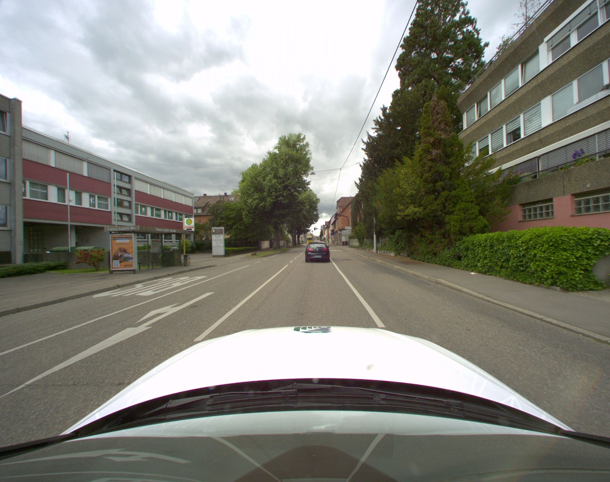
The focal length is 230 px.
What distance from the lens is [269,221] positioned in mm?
34257

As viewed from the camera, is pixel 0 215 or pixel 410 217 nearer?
pixel 410 217

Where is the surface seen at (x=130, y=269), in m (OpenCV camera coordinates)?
(-9.28, 1.52, 11.83)

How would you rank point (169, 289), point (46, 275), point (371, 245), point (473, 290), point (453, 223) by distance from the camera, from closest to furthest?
point (473, 290)
point (169, 289)
point (453, 223)
point (46, 275)
point (371, 245)

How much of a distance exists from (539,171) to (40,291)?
64.8 feet

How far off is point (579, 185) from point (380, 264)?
8478 millimetres

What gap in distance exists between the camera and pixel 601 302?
15.5 ft

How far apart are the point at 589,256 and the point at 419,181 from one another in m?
6.26

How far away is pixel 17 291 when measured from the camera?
26.5 feet

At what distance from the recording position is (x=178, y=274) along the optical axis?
13.1 meters

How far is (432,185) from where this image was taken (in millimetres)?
10288

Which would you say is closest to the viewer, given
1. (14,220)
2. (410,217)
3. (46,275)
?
(410,217)

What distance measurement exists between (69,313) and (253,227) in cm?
3231

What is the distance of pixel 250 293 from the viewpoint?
704 cm

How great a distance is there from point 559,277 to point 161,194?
129 feet

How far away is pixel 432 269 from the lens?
10116 mm

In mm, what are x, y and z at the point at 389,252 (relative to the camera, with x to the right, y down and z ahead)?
(6660, 1049, 18860)

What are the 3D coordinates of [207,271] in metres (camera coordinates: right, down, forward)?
(-6.35, 1.96, 14.27)

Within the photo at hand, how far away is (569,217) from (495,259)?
3.26 meters

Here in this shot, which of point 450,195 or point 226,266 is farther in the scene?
point 226,266

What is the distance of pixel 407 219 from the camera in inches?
505

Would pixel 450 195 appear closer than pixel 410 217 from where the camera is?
Yes

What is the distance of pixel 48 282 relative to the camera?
10.4 m
